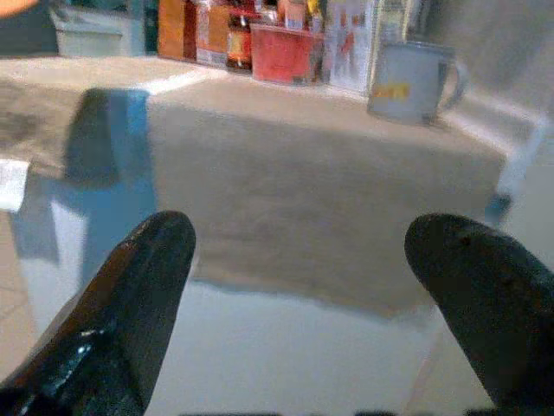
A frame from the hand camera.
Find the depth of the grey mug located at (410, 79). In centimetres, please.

33.6

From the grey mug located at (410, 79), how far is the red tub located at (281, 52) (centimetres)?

23.8

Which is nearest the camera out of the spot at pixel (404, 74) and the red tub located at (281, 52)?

spot at pixel (404, 74)

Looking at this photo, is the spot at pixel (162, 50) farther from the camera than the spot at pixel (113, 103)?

yes

